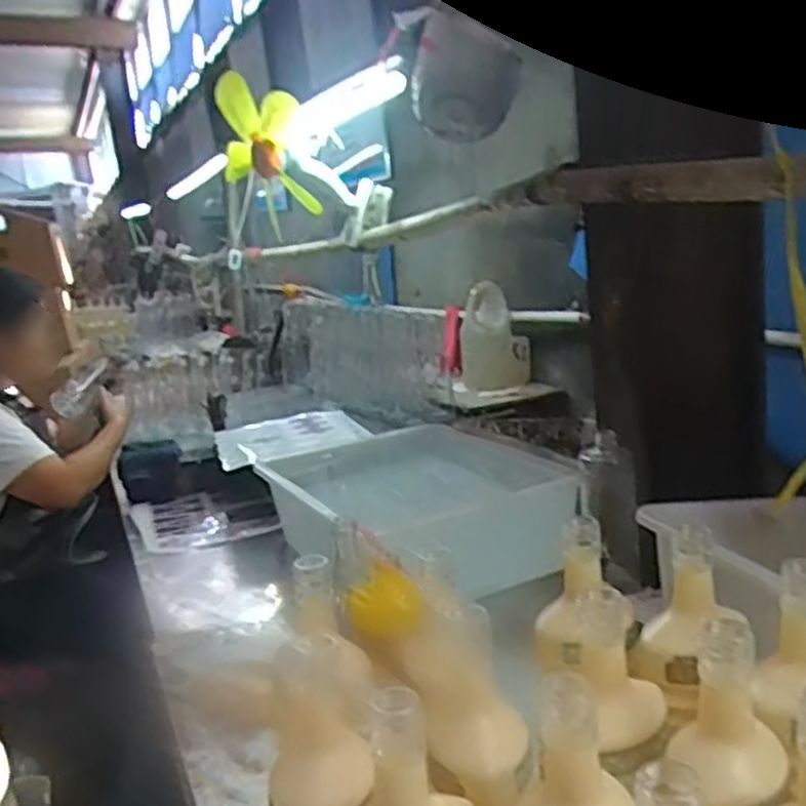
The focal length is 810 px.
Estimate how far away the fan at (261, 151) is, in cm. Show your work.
Endpoints: (226, 71), (321, 214)
Real size ≈ 34.5 cm
Size in the image = √((321 − 226)² + (214 − 71)²) = 172 px
Distance = focal length × real size ÷ size in the image = 810 × 34.5 ÷ 172 = 162.5 cm
